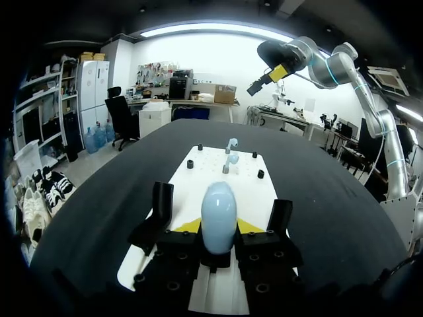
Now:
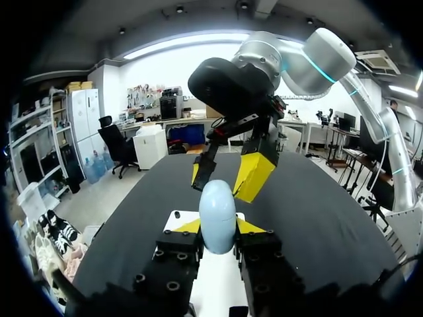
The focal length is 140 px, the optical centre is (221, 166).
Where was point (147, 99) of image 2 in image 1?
[156, 77]
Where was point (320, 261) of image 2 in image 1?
[332, 202]
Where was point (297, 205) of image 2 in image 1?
[305, 163]
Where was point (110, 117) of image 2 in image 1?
[119, 88]
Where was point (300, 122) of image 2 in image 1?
[304, 120]
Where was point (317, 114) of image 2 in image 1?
[321, 117]
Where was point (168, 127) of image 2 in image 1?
[174, 106]
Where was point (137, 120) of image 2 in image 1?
[143, 97]
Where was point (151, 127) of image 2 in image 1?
[158, 103]
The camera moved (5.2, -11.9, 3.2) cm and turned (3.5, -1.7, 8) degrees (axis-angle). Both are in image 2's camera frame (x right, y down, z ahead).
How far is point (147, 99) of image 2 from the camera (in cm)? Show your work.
Same point in image 1: (156, 77)
Lens distortion: too large to triangulate
Depth by eye ≈ 267.3 cm
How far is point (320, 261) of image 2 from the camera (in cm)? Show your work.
Same point in image 1: (332, 202)
Lens distortion: too large to triangulate
Depth by eye ≈ 15.4 cm
